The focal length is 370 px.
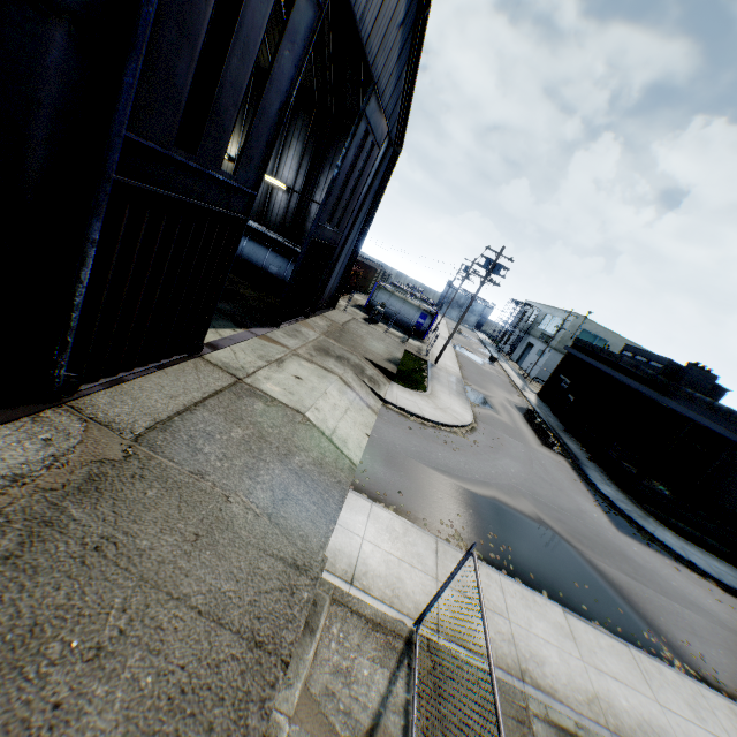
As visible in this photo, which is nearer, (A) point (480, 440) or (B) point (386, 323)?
(A) point (480, 440)

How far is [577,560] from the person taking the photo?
41.5ft

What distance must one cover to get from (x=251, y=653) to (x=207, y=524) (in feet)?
7.12

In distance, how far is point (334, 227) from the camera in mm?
18047

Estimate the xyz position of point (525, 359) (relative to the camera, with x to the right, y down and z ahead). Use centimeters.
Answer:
(2351, -129, 5512)

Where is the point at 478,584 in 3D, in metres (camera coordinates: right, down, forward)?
(1.68, 3.29, 5.62)

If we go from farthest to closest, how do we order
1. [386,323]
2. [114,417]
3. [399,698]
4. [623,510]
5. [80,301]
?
[386,323] > [623,510] > [114,417] > [80,301] > [399,698]

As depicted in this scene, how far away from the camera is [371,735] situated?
517 cm

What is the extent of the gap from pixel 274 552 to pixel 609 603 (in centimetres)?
1091

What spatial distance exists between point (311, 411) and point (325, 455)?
5.63ft

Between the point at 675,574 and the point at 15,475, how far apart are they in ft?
71.9

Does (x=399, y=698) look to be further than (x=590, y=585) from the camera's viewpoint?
No

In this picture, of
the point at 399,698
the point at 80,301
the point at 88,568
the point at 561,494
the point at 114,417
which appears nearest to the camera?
the point at 88,568

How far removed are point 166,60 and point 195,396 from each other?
6.77m

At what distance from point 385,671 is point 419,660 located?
2.62ft

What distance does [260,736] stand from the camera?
13.8 feet

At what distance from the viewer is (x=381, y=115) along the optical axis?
53.5ft

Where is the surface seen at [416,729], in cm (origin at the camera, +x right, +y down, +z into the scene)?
(71, 539, 550)

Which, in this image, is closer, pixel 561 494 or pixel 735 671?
pixel 735 671

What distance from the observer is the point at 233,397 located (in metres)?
10.2

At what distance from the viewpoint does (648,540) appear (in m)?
17.5

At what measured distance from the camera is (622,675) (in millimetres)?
8500

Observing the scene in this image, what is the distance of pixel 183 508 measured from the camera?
6.38 metres
